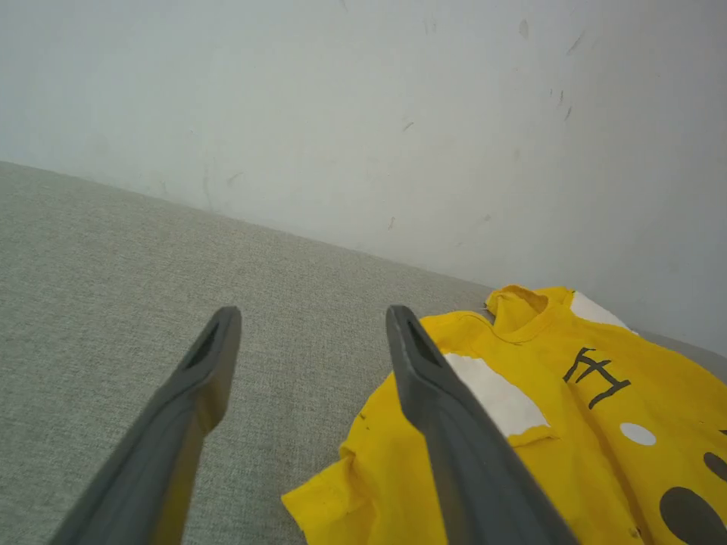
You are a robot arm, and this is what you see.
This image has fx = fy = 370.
The distance from the camera to the white wall at (x=375, y=113) is 46 cm.
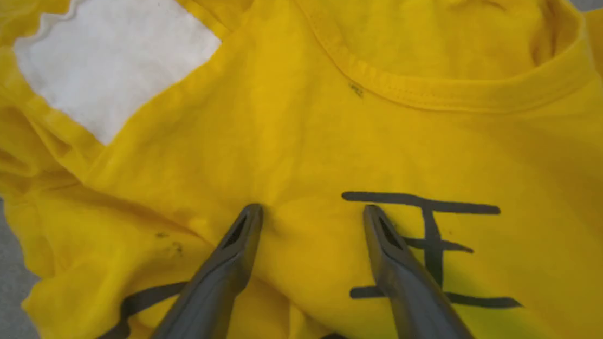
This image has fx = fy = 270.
The distance from the camera to the neckline at (x=455, y=95) is 10 cm.
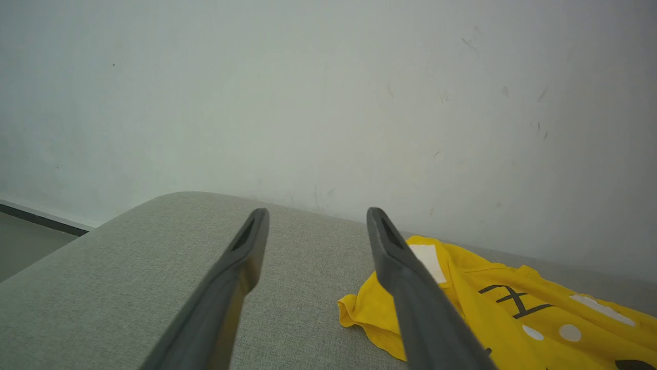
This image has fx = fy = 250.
The distance from the camera to the pale wall at (x=329, y=103) is 53 cm.
